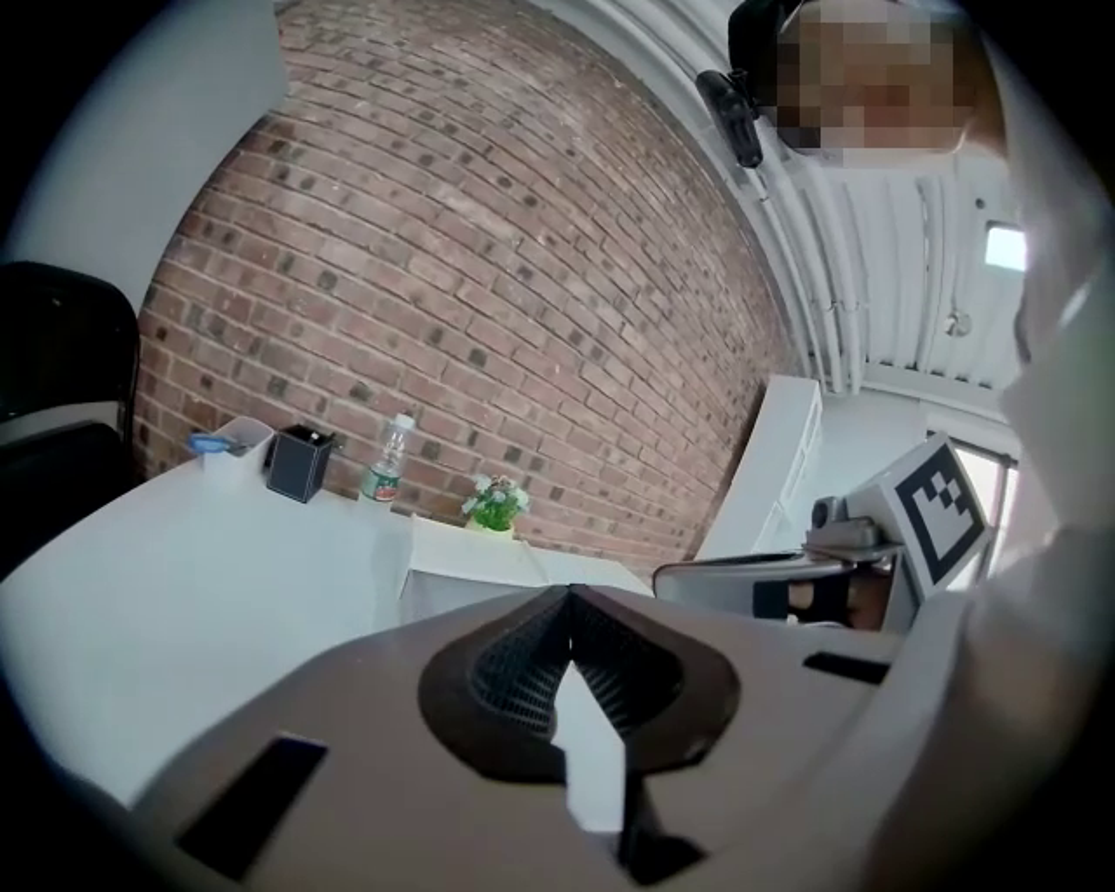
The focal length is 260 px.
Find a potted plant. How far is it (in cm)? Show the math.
Location: (497, 500)
Endpoints: (471, 496), (517, 513)
Span in pixels = √((517 - 471)² + (513 - 496)²) = 49 px
Physical span ≈ 10.6 cm
Depth = focal length × physical span / span in pixels = 260 × 10.6 / 49 = 56.2 cm
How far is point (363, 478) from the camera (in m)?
0.501
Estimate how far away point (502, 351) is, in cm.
59.2
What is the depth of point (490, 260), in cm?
51.7
